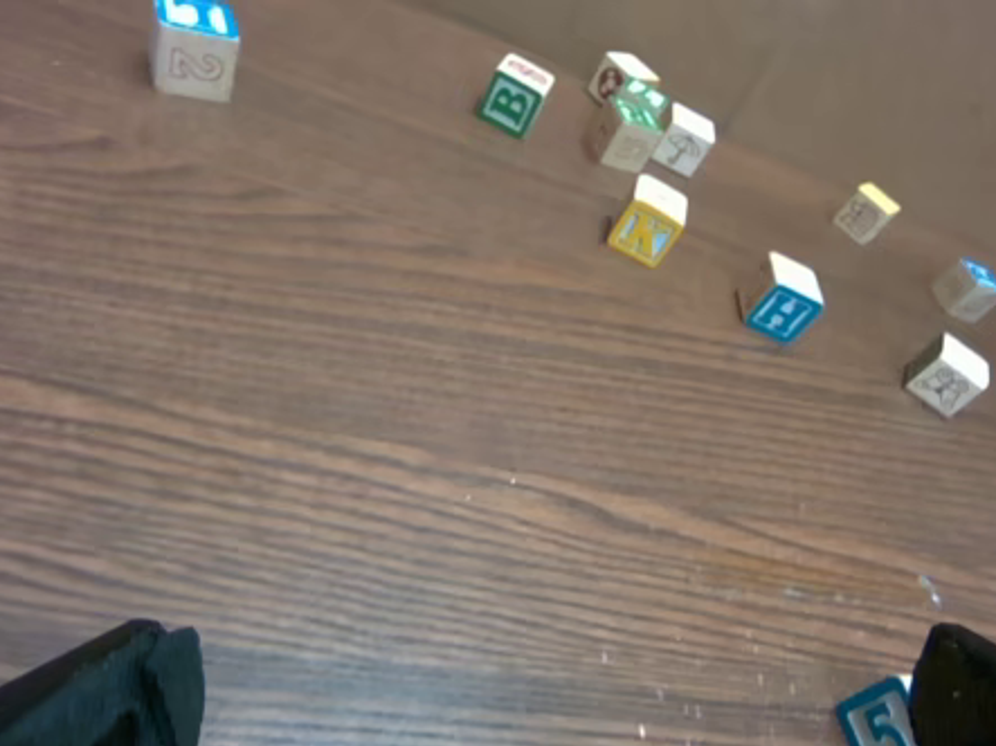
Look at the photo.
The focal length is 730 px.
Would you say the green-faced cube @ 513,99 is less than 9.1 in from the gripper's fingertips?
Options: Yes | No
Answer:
No
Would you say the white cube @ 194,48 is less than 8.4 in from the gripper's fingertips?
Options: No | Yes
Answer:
No
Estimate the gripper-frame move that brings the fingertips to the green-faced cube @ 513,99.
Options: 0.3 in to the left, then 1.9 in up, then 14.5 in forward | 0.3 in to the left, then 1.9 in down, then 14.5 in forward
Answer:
0.3 in to the left, then 1.9 in up, then 14.5 in forward
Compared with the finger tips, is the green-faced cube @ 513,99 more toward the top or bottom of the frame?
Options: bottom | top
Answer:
top
